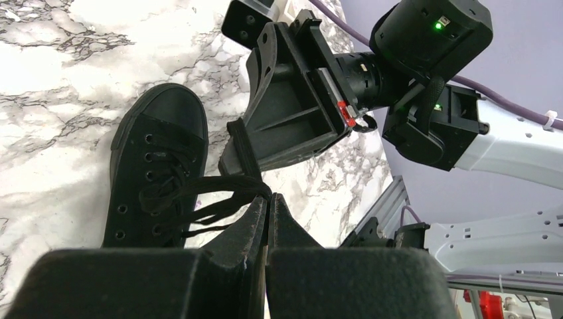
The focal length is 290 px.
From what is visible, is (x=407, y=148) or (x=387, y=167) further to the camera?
(x=387, y=167)

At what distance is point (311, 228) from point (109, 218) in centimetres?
31.3

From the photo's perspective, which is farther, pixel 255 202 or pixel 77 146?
pixel 77 146

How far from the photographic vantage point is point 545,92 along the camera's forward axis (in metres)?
0.55

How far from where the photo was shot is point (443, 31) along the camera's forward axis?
204 millimetres

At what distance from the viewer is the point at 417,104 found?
9.87 inches

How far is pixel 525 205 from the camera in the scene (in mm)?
640

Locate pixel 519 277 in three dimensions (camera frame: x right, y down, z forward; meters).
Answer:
(0.509, 0.248, 0.616)

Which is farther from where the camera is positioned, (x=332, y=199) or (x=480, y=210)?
(x=480, y=210)

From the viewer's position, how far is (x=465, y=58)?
0.22 meters

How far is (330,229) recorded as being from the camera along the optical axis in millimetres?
511

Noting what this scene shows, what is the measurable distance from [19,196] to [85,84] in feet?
0.35

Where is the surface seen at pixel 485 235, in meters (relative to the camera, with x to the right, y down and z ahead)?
(0.279, 0.101, 0.395)

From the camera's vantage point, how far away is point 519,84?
571 millimetres

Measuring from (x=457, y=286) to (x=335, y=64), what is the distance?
0.69 metres

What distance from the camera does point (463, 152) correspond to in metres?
0.27

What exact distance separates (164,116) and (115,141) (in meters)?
0.05

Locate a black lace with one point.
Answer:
(229,181)
